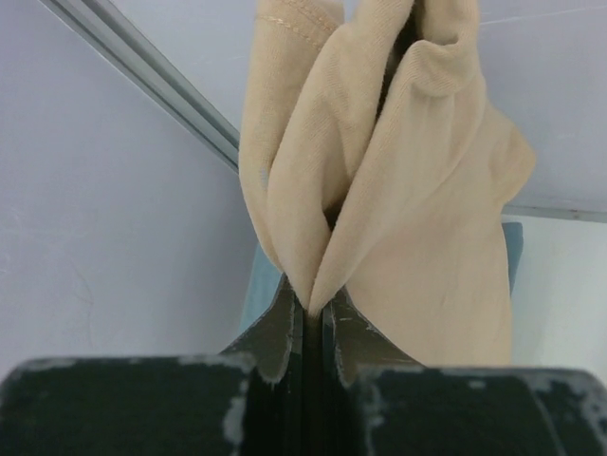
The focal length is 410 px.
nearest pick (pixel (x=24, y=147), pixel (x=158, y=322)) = Pixel (x=24, y=147).
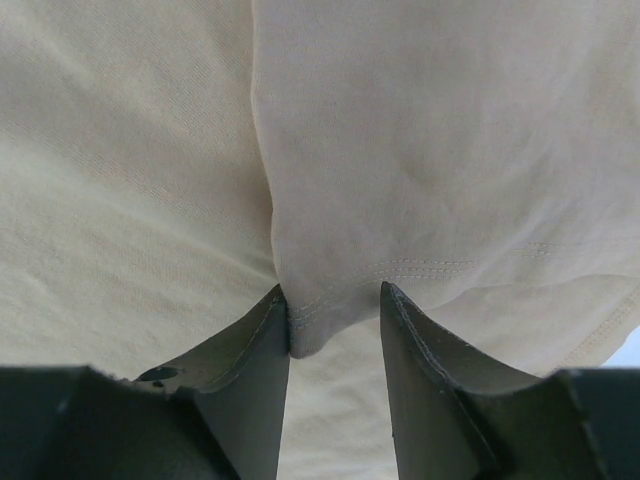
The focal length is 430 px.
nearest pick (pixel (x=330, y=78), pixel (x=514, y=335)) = Pixel (x=330, y=78).
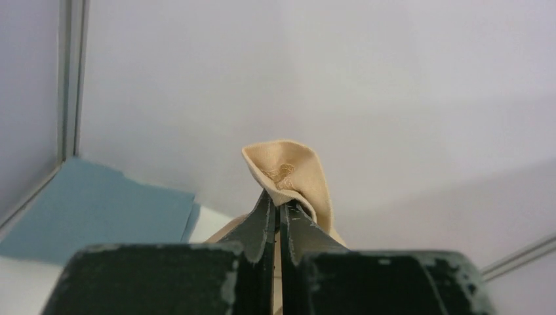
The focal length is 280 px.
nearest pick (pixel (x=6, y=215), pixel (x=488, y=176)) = Pixel (x=6, y=215).
